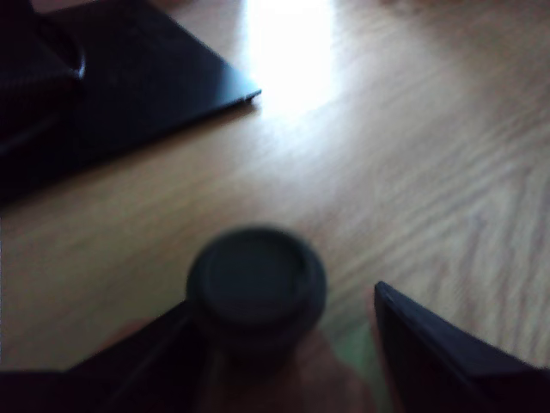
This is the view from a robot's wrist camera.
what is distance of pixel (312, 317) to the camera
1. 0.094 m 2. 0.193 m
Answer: 1
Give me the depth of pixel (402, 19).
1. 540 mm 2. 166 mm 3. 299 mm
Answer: 3
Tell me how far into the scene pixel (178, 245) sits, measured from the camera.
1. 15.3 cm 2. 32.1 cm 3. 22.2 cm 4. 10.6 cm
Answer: 1
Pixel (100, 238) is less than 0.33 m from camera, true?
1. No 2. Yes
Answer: 2
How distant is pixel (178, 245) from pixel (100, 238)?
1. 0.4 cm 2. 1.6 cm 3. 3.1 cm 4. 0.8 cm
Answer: 3
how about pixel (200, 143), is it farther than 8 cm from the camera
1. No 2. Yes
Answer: 2
